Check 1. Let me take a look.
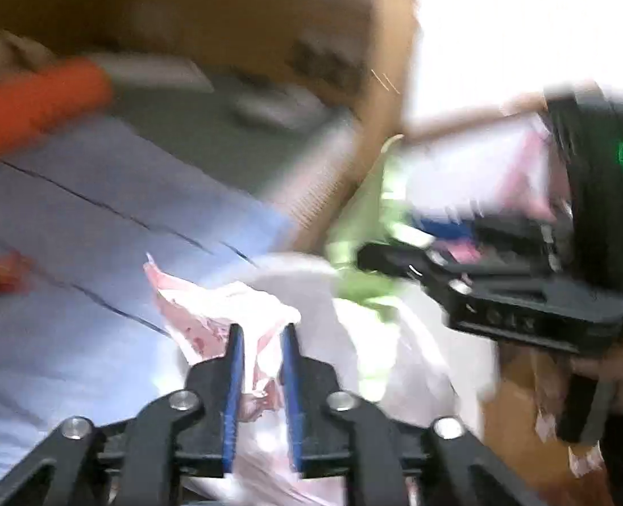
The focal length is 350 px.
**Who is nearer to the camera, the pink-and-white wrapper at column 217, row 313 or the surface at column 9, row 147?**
pink-and-white wrapper at column 217, row 313

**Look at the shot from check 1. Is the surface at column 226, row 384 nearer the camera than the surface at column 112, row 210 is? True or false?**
True

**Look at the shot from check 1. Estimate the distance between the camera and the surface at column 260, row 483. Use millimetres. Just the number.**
250

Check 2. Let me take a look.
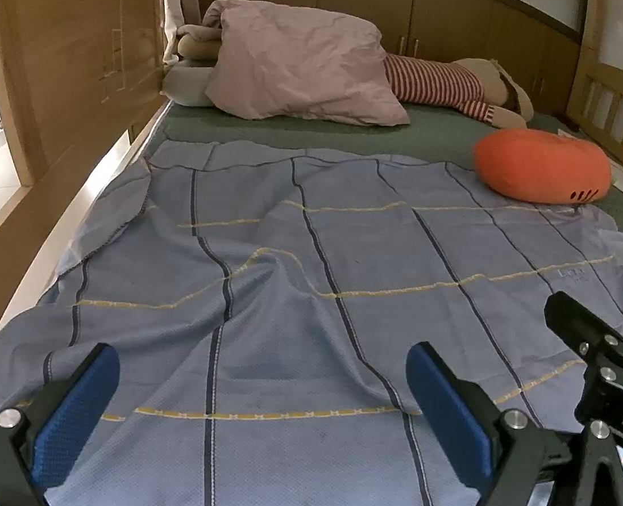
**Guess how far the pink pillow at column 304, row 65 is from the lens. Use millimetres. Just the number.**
727

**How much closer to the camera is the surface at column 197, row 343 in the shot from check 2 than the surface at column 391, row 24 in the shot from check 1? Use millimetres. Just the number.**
454

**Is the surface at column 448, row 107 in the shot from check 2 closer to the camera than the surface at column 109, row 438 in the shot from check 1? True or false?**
False

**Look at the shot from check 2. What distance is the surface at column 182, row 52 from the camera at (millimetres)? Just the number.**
780

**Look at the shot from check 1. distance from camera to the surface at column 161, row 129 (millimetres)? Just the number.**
727

